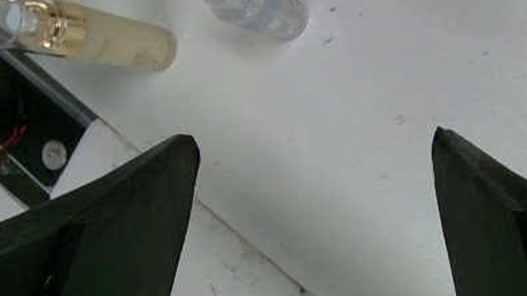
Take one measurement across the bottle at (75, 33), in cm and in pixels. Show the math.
Actual size ≈ 3.8 cm
Endpoints: (72, 56), (80, 6)
Apparent size = √((80 − 72)² + (56 − 6)²) = 51 px
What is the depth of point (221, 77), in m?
0.473
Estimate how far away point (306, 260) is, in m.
0.432
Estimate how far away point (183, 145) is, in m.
0.137
